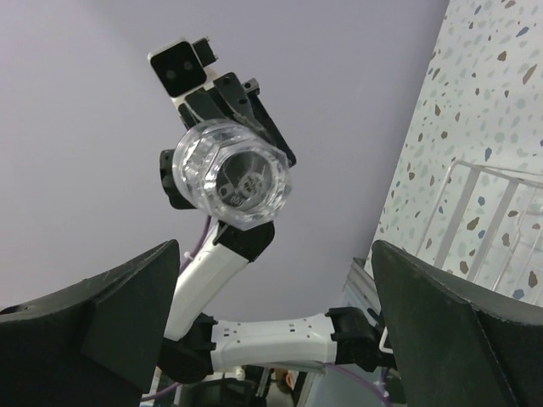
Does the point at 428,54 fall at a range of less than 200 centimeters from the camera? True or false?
true
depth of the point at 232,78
The point at 232,78 sits about 29.3 centimeters away.
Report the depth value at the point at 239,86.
I'd say 28.8 centimeters.
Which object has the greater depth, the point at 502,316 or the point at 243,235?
That would be the point at 243,235.
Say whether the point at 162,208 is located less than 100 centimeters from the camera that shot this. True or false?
true
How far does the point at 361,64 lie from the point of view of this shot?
Close to 72.8 centimeters.
